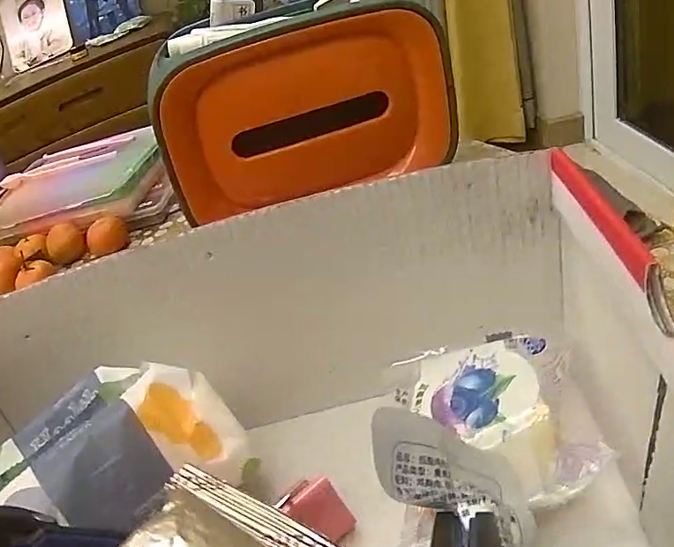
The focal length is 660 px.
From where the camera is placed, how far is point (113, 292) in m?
0.259

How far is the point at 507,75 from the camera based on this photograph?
1.489m

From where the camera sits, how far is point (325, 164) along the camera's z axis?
1.386 ft

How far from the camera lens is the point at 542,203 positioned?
25.6cm

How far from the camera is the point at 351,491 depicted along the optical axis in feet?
0.871

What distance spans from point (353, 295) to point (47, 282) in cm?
13.0

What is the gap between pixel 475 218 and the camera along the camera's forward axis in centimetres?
25.9

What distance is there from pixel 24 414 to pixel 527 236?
0.787 ft

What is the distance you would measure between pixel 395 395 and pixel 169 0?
1.727 m

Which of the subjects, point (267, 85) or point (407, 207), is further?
point (267, 85)

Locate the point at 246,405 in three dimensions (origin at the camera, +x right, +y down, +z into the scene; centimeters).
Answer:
(-4.2, 5.9, 29.5)

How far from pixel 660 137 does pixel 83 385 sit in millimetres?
1399

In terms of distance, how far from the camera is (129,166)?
0.543 m

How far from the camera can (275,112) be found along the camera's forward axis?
1.305 ft

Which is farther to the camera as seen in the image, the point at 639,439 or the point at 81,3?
the point at 81,3

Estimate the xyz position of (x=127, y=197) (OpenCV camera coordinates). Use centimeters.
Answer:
(-17.6, -6.6, 53.1)

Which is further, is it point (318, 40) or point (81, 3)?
point (81, 3)
